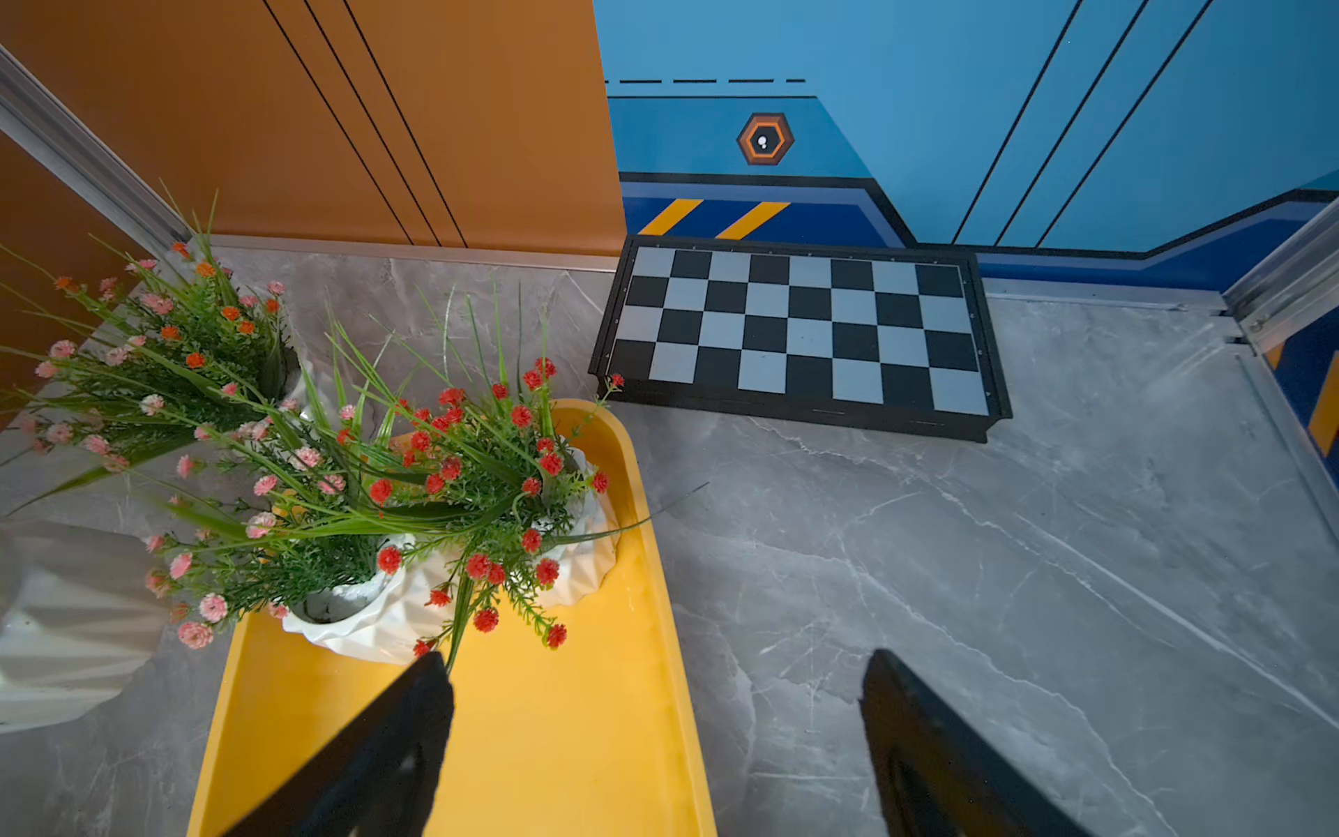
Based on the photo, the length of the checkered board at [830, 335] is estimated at 32 cm.
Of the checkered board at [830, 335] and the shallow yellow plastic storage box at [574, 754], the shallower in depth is the shallow yellow plastic storage box.
